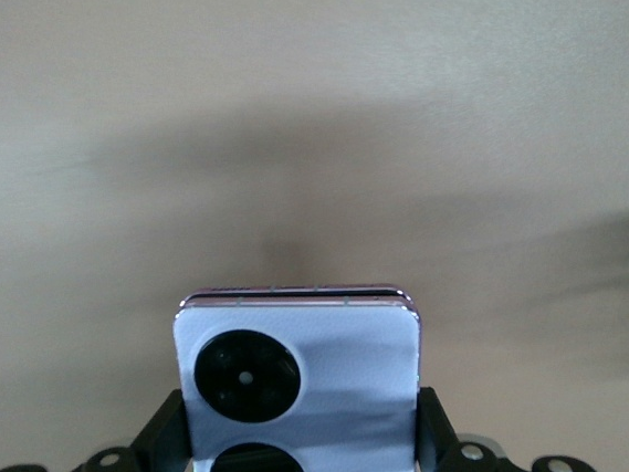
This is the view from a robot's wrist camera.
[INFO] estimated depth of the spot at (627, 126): 20.0 centimeters
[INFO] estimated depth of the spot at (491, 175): 21.4 centimeters
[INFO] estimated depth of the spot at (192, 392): 13.5 centimeters
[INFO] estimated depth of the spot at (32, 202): 24.7 centimeters
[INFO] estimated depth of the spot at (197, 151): 22.9 centimeters
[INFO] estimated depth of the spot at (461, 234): 22.5 centimeters
